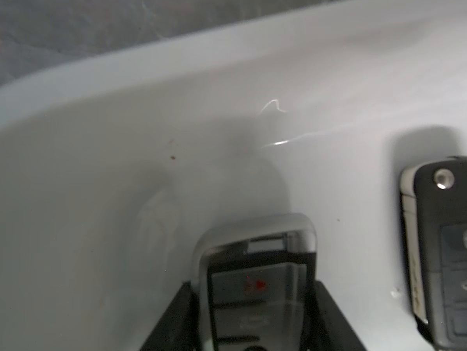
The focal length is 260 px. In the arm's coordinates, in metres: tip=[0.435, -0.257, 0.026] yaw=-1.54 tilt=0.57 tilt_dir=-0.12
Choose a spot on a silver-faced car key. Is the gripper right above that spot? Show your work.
Silver-faced car key: at (254, 258)
Where the gripper would land: (256, 293)
Gap right in the picture ≈ -0.002 m
Gap up in the picture ≈ 0.018 m
Picture right, in the arm's axes = (cos(yaw), sin(yaw)) = (cos(-1.54), sin(-1.54)) = (0.031, -1.000)
Picture up, in the arm's axes = (-sin(yaw), cos(yaw)) = (1.000, 0.031)
Move = gap right · picture right + gap up · picture up = -0.002 · (0.031, -1.000) + 0.018 · (1.000, 0.031) = (0.018, 0.003) m
New position = tip + move = (0.435, -0.257) + (0.018, 0.003) = (0.453, -0.254) m
Distance to move = √(0.018² + 0.003²) = 0.018 m
Lined up (within 0.02 m)? 0.018 < 0.02, so yes
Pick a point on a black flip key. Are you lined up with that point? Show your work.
Black flip key: at (459, 245)
Where the gripper would land: (256, 293)
Gap right in the picture ≈ 0.070 m
Gap up in the picture ≈ 0.018 m
Picture right, in the arm's axes = (cos(yaw), sin(yaw)) = (cos(-1.54), sin(-1.54)) = (0.031, -1.000)
Picture up, in the arm's axes = (-sin(yaw), cos(yaw)) = (1.000, 0.031)
Move = gap right · picture right + gap up · picture up = 0.070 · (0.031, -1.000) + 0.018 · (1.000, 0.031) = (0.020, -0.069) m
New position = tip + move = (0.435, -0.257) + (0.020, -0.069) = (0.455, -0.326) m
Distance to move = √(0.020² + (-0.069)²) = 0.072 m
Lined up (within 0.02 m)? 0.072 ≥ 0.02, so no
